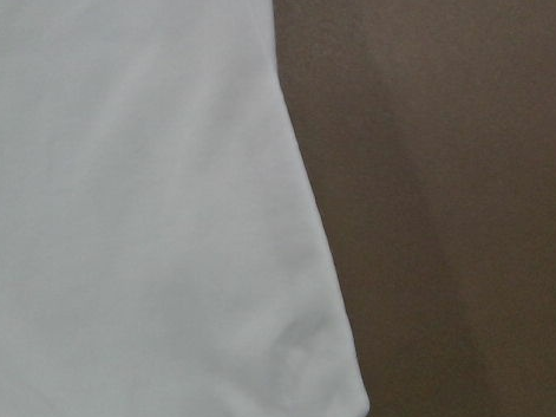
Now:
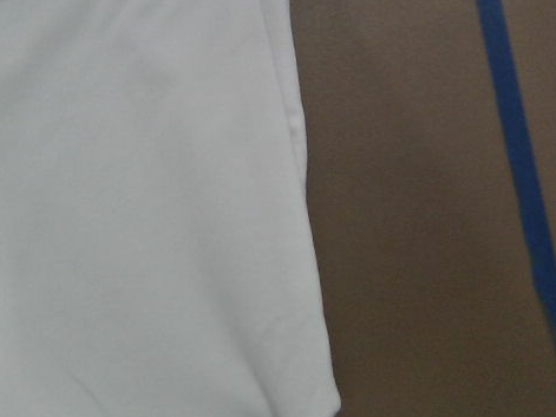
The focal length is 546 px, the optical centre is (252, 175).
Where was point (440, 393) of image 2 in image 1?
out of view
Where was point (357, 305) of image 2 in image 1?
out of view
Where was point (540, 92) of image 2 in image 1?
out of view
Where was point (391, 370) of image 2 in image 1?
out of view
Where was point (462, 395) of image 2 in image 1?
out of view
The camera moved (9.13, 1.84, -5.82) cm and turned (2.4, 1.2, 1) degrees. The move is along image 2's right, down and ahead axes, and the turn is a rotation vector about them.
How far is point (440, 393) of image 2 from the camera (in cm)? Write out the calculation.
Match in image 1: out of view, so can't triangulate
Estimated depth: about 21.1 cm
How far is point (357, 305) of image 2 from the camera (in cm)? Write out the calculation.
Match in image 1: out of view, so can't triangulate
Estimated depth: about 21.6 cm
